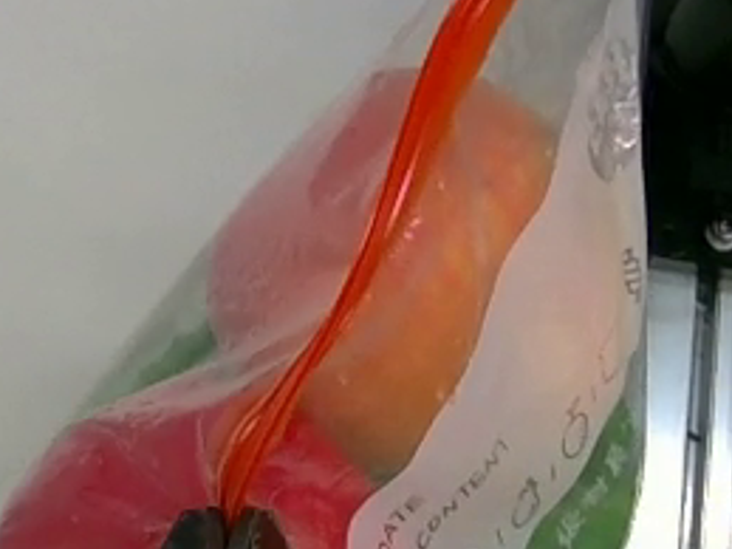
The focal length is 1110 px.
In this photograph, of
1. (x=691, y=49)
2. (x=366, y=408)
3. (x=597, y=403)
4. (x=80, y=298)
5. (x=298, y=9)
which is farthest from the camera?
(x=298, y=9)

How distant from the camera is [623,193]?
0.205m

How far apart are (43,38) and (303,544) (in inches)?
15.31

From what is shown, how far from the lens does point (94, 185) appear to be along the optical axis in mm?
457

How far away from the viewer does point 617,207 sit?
0.203 metres

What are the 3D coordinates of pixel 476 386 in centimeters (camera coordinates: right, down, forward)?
(1.7, 1.8, 17.6)

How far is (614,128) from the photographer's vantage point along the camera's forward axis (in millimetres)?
203

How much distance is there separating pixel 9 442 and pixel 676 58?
30.7cm

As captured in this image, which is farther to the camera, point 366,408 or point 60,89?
point 60,89

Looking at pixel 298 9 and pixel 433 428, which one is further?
pixel 298 9

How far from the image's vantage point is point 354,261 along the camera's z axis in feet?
0.533

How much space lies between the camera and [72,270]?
43.9 cm

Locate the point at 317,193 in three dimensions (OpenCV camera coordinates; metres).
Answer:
(-0.008, -0.013, 0.183)

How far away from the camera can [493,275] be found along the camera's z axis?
179 mm

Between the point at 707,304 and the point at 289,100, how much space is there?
0.192 meters

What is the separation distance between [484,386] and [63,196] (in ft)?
1.033

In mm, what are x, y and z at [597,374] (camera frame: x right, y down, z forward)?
(40, 18, 199)

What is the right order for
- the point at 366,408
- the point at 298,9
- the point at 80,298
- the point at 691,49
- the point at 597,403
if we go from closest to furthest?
1. the point at 366,408
2. the point at 597,403
3. the point at 80,298
4. the point at 691,49
5. the point at 298,9

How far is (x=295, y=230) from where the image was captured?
0.598 ft

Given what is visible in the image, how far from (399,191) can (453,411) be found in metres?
0.036

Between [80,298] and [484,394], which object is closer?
[484,394]

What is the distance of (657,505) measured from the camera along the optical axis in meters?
0.425

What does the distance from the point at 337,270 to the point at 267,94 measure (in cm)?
33.0
